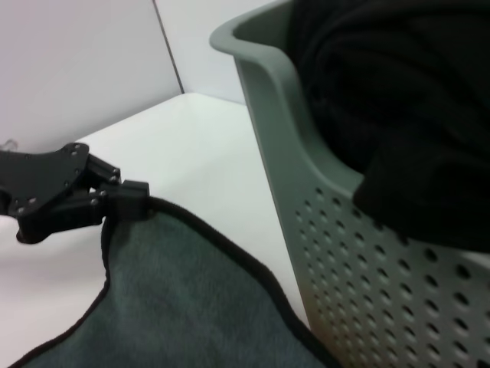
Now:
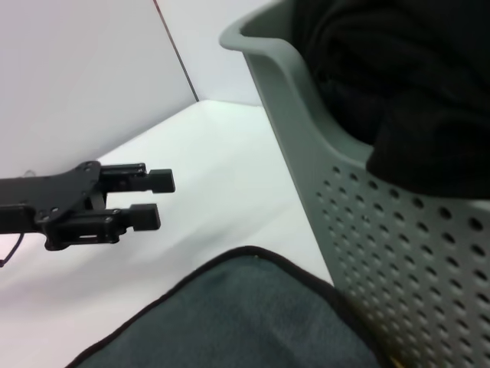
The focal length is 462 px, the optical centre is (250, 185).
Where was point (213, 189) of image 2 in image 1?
[189, 187]
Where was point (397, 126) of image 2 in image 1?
[392, 161]
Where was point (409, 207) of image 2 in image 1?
[392, 242]
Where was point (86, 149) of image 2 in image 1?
[61, 129]
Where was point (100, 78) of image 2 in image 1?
[84, 58]
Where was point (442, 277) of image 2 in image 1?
[419, 318]
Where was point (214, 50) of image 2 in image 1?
[205, 43]
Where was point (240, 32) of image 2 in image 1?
[233, 34]
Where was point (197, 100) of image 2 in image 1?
[182, 92]
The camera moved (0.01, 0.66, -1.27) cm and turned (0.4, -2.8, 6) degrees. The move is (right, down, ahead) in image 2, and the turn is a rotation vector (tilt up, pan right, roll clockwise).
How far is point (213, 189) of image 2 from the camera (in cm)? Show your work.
Match in image 1: (189, 187)
Lens distortion: small
Corrected for the turn = (189, 187) rotated by (-0.4, 2.8, -6) degrees = (213, 195)
Shift in y = 195 − 189 = 6 px, too small to triangulate
Estimated depth ≈ 52.8 cm
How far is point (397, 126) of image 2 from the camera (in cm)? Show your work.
Match in image 1: (392, 161)
Lens distortion: small
Corrected for the turn = (392, 161) rotated by (-0.4, 2.8, -6) degrees = (414, 148)
Shift in y = 148 − 126 = 22 px
Pixels from centre = 148 − 185 = -37 px
Depth = (focal length × move down − pixels from centre × move ahead) / shift = (462 × 0.66 − (-37) × (-1.27)) / 22 = (304.92 − 46.99) / 22 = 257.93 / 22 = 11.7 cm
